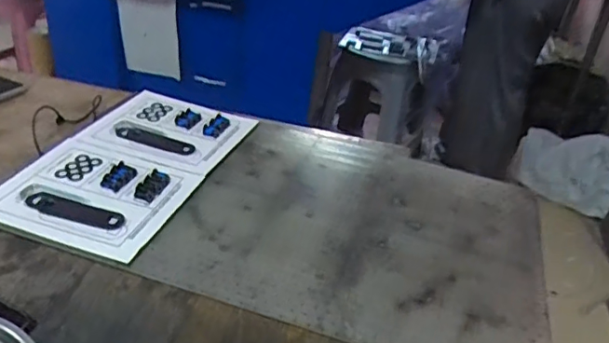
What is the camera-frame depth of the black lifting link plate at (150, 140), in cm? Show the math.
Opposite edges: (114, 128), (194, 152)
Actual size across the line of sight: about 12.6 cm
Size in the image = sqrt((194 - 114)^2 + (152 - 128)^2) = 84 px
Focal length: about 520 px
Distance = focal length * actual size / size in the image = 520 * 12.6 / 84 = 78.0 cm
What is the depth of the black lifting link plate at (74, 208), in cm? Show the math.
Opposite edges: (26, 198), (122, 225)
Actual size across the line of sight: about 12.3 cm
Size in the image = sqrt((122 - 26)^2 + (225 - 198)^2) = 100 px
Distance = focal length * actual size / size in the image = 520 * 12.3 / 100 = 64.0 cm
